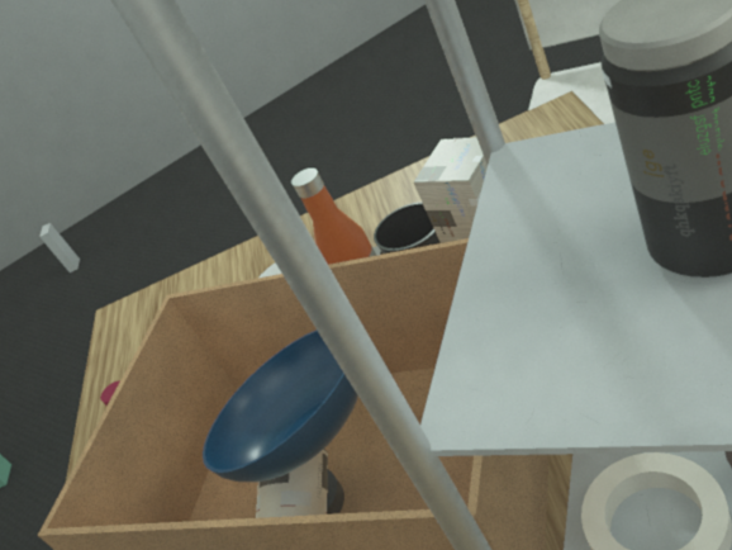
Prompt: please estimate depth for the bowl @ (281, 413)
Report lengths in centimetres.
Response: 79 centimetres.

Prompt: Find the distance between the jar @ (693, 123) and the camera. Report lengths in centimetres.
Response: 38 centimetres.

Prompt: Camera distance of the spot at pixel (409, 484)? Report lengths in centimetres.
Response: 80 centimetres.

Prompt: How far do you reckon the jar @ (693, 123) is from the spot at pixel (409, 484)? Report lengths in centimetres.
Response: 52 centimetres.

